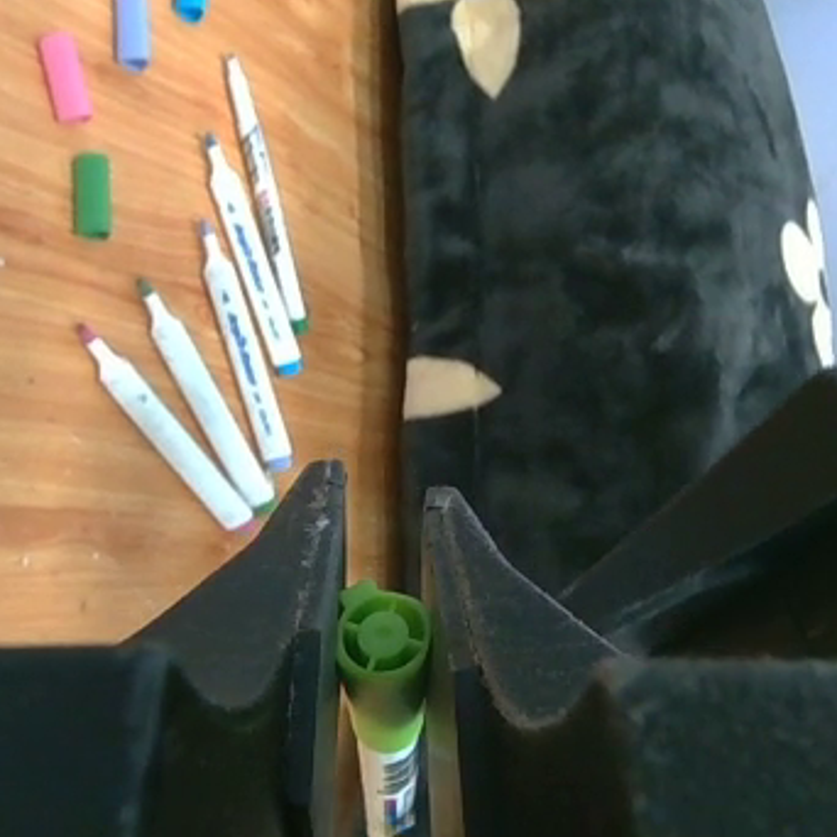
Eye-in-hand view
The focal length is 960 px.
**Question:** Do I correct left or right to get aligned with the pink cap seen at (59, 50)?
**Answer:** left

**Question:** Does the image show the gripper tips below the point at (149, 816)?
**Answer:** no

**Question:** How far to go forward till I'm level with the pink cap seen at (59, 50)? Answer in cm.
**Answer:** ~22.7 centimetres

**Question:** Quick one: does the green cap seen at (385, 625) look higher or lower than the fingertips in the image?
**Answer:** lower

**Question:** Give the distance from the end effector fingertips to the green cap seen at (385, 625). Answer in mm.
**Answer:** ~29 millimetres

